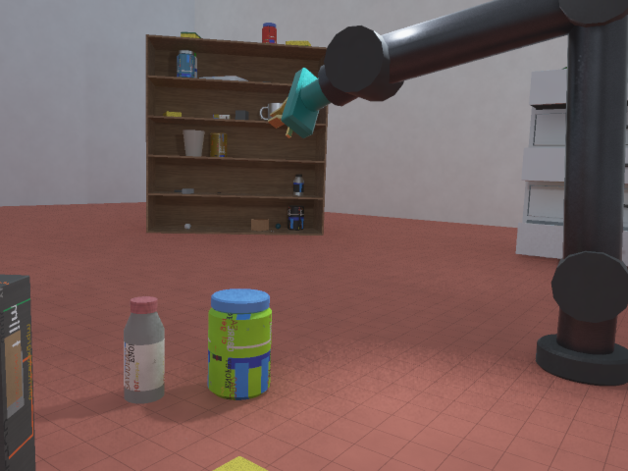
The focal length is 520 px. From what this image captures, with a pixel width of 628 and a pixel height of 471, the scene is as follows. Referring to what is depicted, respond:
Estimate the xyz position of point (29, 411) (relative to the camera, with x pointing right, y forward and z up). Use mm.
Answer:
(-206, 374, -127)

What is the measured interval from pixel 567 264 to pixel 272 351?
429 millimetres

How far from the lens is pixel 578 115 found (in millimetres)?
698

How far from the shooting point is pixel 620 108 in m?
0.68

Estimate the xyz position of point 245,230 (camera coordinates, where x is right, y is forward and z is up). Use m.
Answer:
(-0.305, 2.311, 0.024)

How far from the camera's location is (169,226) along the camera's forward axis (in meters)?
2.36

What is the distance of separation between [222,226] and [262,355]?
1858 millimetres

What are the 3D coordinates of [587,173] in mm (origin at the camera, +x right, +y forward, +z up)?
(360, 694, 82)

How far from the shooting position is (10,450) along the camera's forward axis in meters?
0.35

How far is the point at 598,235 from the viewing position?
0.69 metres

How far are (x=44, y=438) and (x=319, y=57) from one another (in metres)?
2.10

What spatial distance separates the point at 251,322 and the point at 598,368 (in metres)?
0.46

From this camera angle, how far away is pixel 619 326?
0.99m

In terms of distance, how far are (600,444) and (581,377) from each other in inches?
6.67

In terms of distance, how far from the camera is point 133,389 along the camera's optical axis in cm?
58.6

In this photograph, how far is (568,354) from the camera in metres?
0.70

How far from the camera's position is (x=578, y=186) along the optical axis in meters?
0.70
